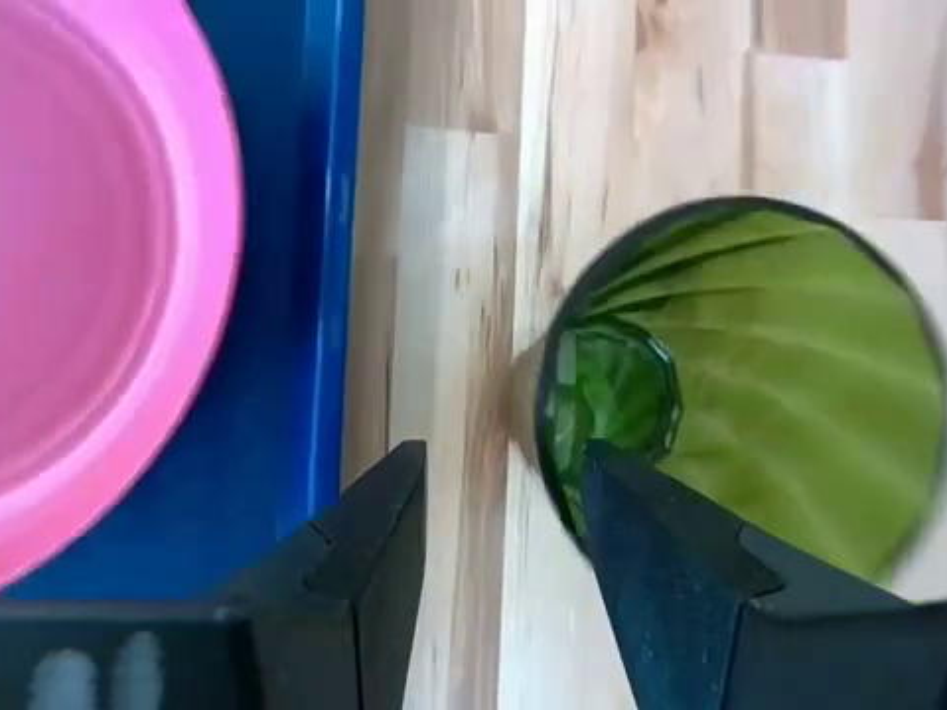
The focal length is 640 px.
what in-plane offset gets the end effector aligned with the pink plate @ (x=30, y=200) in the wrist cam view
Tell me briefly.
Jog 15.6 centimetres left and 3.3 centimetres up.

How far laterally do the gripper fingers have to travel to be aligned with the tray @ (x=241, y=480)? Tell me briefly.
Should be 8.6 centimetres left.

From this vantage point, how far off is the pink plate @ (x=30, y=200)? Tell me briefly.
21.7 centimetres.

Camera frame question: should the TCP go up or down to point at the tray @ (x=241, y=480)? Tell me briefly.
Should be down.

